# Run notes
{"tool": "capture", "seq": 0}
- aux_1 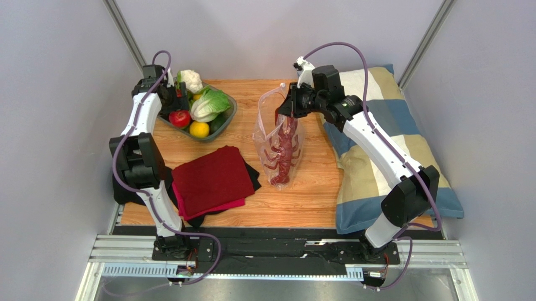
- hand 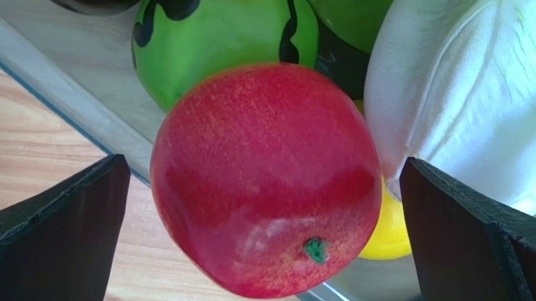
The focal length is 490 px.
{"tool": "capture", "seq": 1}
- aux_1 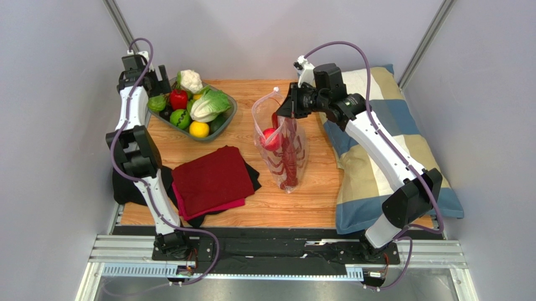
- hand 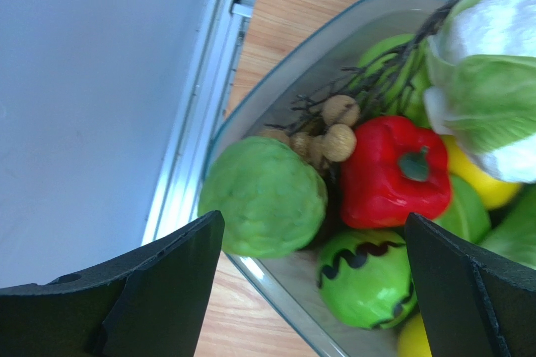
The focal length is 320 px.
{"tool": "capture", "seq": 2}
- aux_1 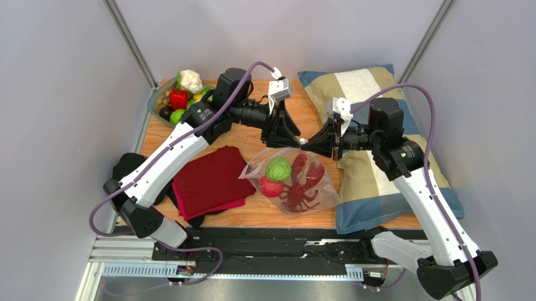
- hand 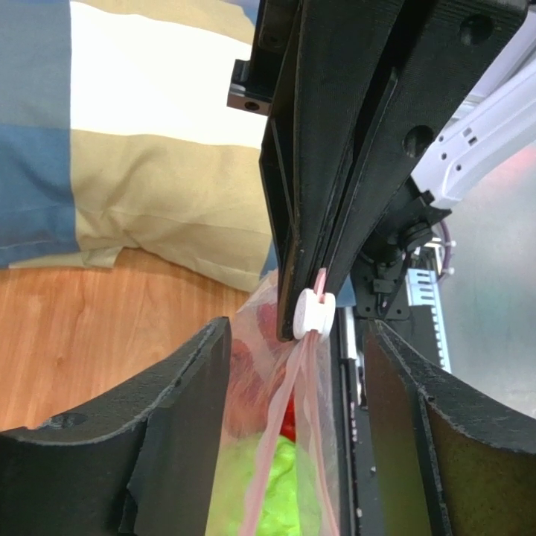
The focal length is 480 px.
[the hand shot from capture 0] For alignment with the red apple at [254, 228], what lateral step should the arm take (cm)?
Left by 0.3 cm.
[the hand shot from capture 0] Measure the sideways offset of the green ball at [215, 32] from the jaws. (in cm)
Left by 1.9 cm.
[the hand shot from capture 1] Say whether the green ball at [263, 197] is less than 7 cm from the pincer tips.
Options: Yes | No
Yes
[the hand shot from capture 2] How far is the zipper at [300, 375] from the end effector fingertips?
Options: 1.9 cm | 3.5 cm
1.9 cm
